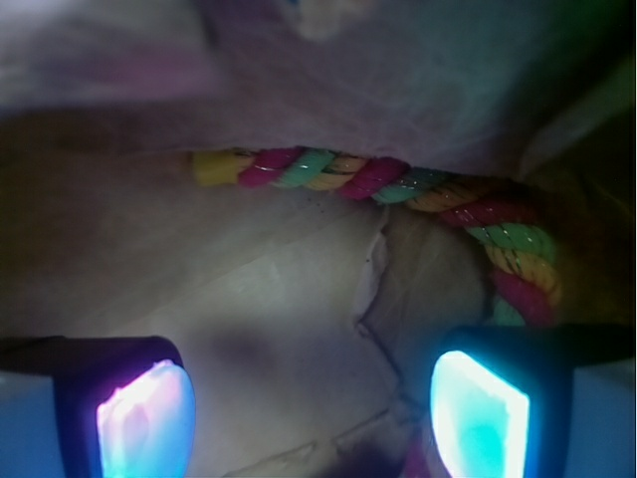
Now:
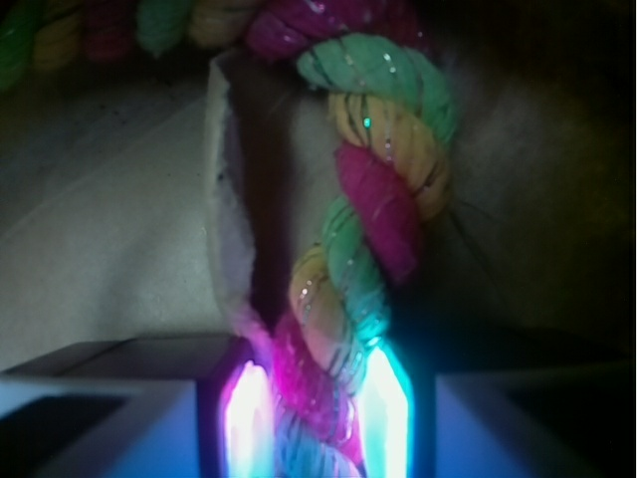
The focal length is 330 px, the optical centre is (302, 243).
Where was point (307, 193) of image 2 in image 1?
[453, 286]
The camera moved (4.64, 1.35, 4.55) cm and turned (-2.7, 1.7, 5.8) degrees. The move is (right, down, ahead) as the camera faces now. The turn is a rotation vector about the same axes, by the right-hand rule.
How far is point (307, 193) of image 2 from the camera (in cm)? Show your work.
In image 1: (453, 286)
Lens distortion: small
Without the rotation = (453, 286) rotated by (2.7, -1.7, -5.8) degrees = (443, 255)
Disparity in x = 443 - 307 = 136 px
Pixels from centre = 443 - 302 = 141 px
Depth = (focal length * move right - pixels from centre * move ahead) / disparity = (330 * 4.64 - 141 * 4.55) / 136 = (1531.2 - 641.55) / 136 = 889.65 / 136 = 6.5 cm
